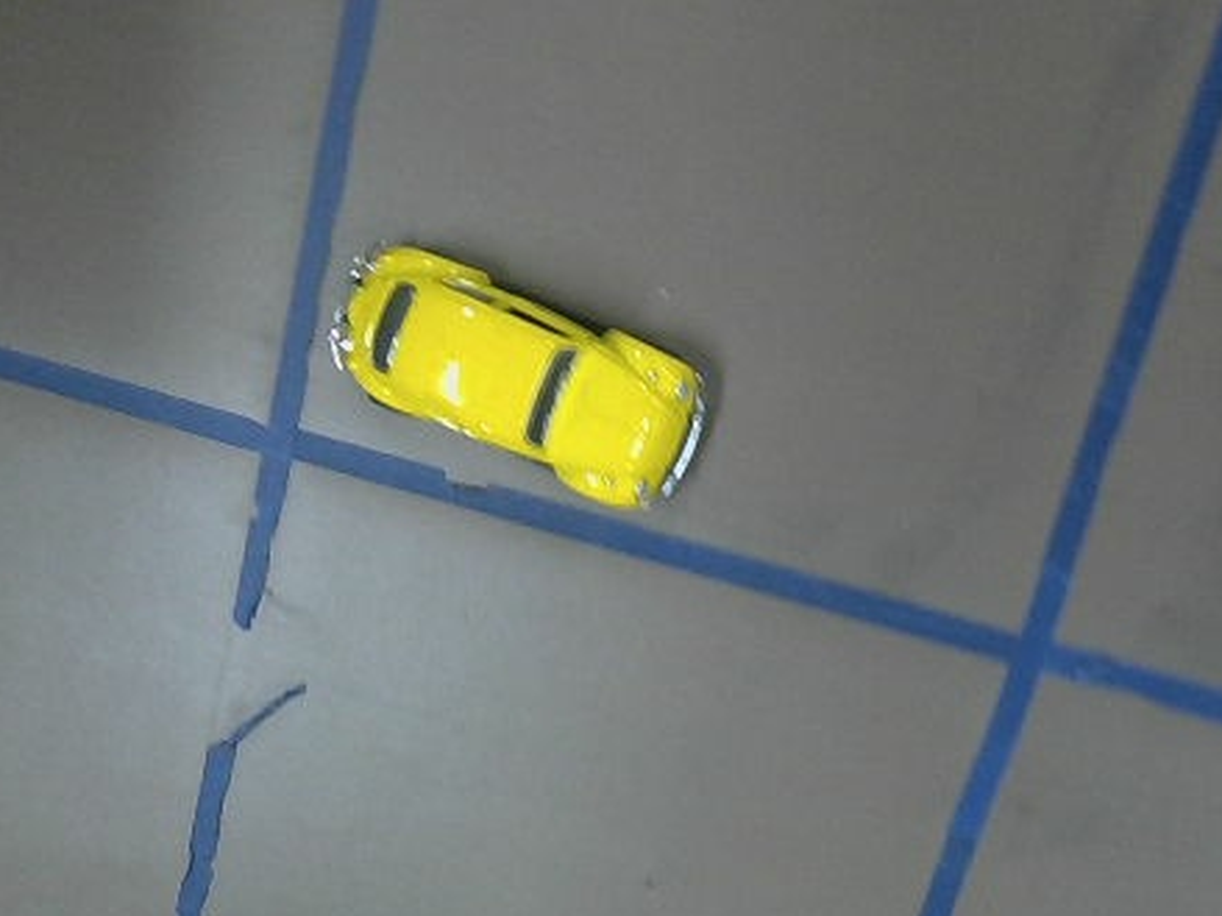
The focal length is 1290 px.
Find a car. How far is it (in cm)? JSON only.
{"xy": [449, 349], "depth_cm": 36.9}
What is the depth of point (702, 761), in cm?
42.3
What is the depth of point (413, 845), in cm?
44.1
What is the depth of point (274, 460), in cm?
41.7
